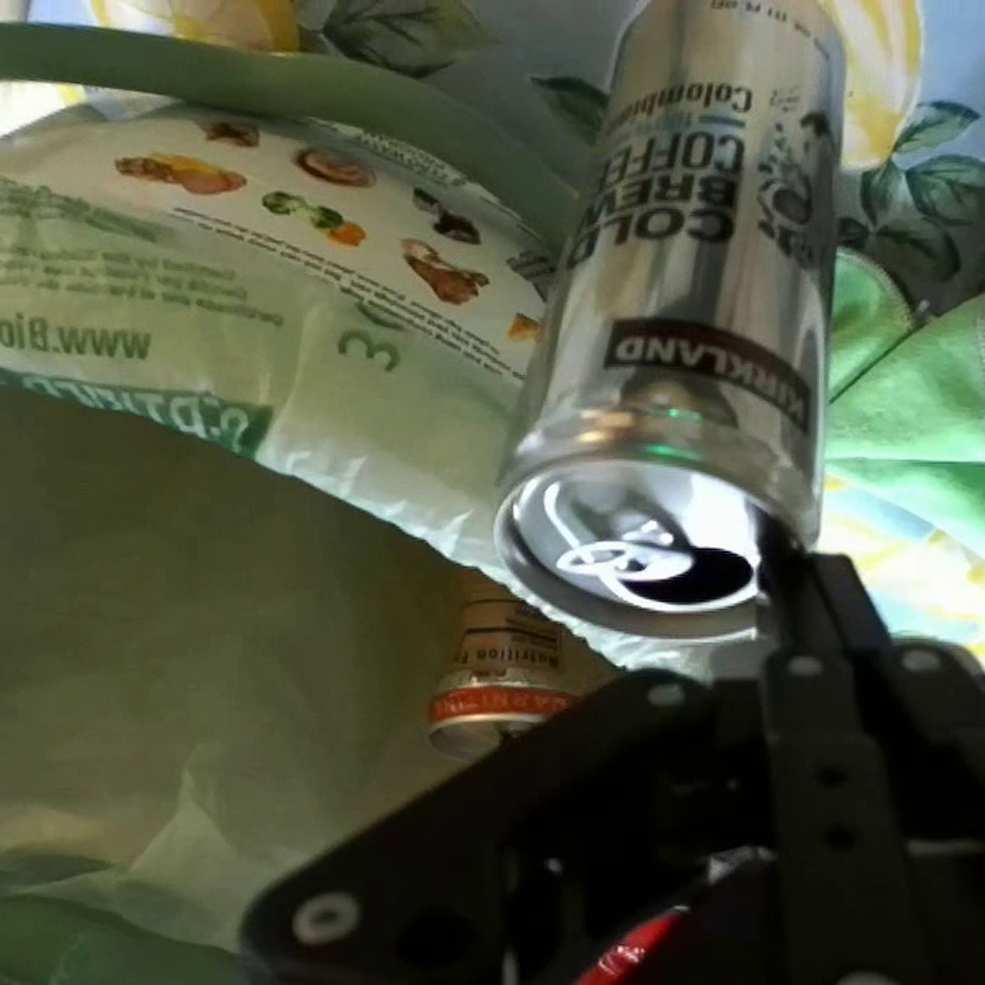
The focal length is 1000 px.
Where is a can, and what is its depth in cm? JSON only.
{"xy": [658, 480], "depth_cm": 15.7}
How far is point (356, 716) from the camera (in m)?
0.345
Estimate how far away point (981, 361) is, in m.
0.346
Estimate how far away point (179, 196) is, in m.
0.259
